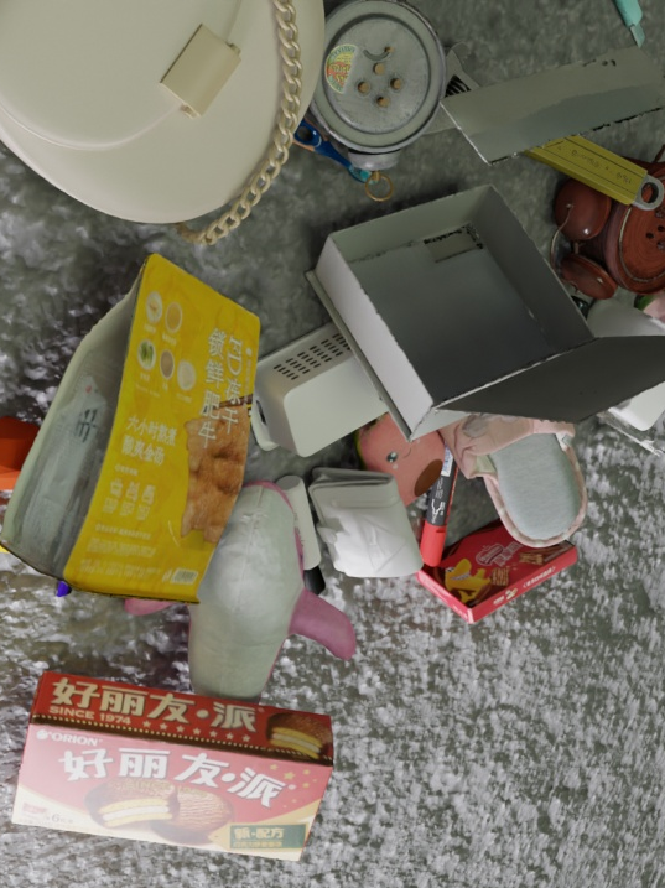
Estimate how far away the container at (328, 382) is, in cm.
91.5
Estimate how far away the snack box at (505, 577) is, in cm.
110.1
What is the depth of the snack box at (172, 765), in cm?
90.6
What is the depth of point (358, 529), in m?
0.966
